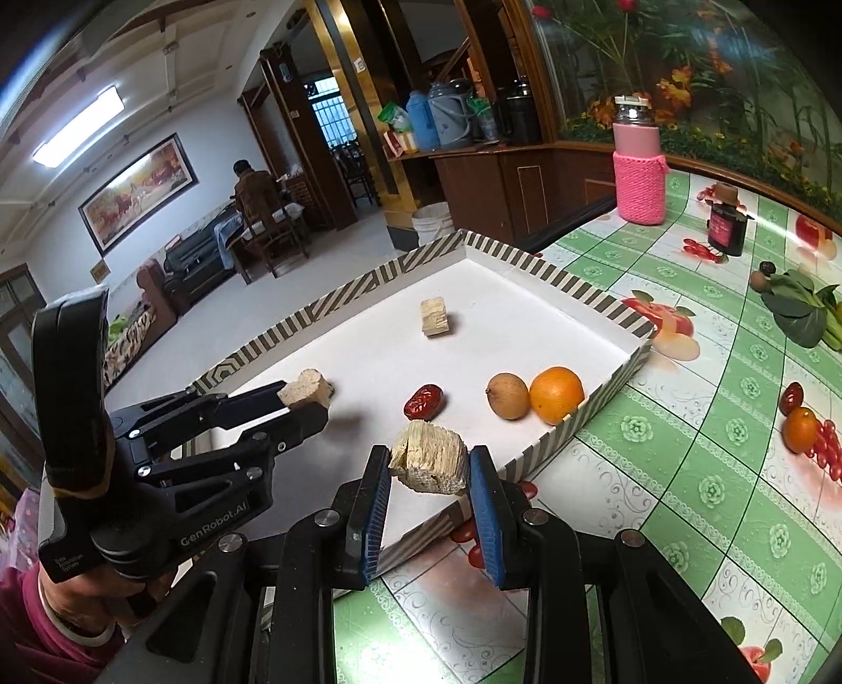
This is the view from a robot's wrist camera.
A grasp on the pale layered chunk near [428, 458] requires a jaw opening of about 2.8 centimetres.
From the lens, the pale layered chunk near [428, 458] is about 11.1 centimetres away.
